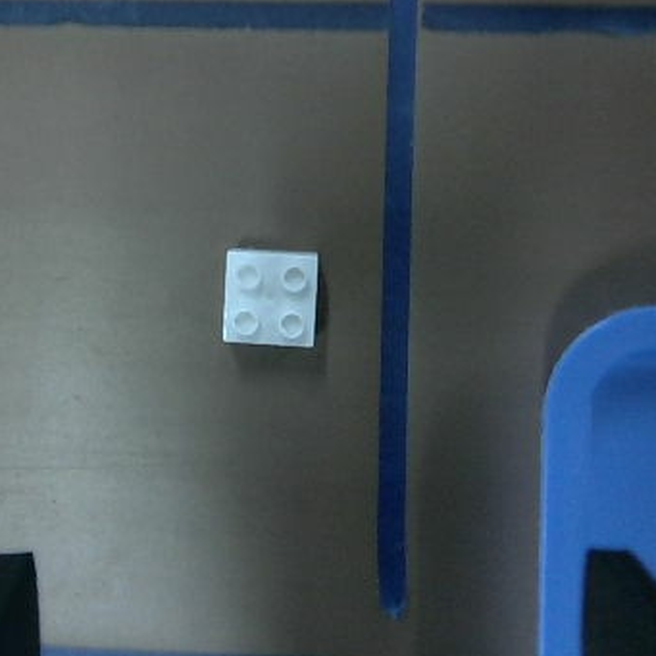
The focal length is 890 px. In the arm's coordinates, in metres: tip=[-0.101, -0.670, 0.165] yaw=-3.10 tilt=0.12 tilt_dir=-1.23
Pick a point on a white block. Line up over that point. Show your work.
White block: at (268, 285)
Spot straight below the gripper: (300, 397)
Error right in the image: about -0.010 m
Error up in the image: about 0.041 m
Image right, in the arm's axes = (cos(yaw), sin(yaw)) = (cos(-3.10), sin(-3.10)) = (-0.999, -0.042)
Image up, in the arm's axes = (-sin(yaw), cos(yaw)) = (0.042, -0.999)
Move = error right * image right + error up * image up = -0.010 * (-0.999, -0.042) + 0.041 * (0.042, -0.999) = (0.012, -0.041) m
Goal = tip + move = (-0.101, -0.670) + (0.012, -0.041) = (-0.089, -0.711) m
Length of the move = sqrt(0.012^2 + (-0.041)^2) = 0.043 m
Lined up before the move (within 0.02 m)? 0.043 >= 0.02, so no
